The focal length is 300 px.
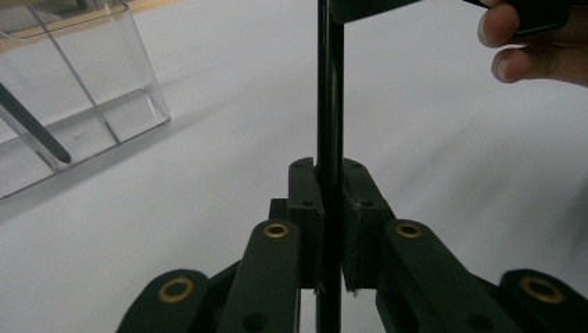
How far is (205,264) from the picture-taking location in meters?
0.165

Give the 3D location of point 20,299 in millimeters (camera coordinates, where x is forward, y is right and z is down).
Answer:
(153, -140, 67)

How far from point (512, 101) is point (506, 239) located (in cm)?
14.3

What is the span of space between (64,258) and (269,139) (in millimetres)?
144

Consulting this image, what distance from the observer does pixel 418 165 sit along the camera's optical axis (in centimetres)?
21.2

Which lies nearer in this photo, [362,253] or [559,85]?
[362,253]

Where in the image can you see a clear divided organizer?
(104, 83)

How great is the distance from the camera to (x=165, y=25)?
34.2cm

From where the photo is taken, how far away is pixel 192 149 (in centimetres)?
22.0

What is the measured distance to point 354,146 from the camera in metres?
0.223

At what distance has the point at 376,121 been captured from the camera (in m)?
0.241

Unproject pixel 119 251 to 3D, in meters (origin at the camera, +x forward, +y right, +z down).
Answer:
(0.169, -0.099, 0.048)

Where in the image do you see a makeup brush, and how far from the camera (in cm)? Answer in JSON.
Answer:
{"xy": [330, 83], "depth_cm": 7.4}

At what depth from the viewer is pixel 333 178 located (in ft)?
0.265

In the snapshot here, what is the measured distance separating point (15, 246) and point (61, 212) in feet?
0.087

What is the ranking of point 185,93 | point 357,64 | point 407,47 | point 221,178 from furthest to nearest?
1. point 407,47
2. point 357,64
3. point 185,93
4. point 221,178

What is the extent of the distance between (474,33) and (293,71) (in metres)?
0.219

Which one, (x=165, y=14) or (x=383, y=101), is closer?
(x=383, y=101)

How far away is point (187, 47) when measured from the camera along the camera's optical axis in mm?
311
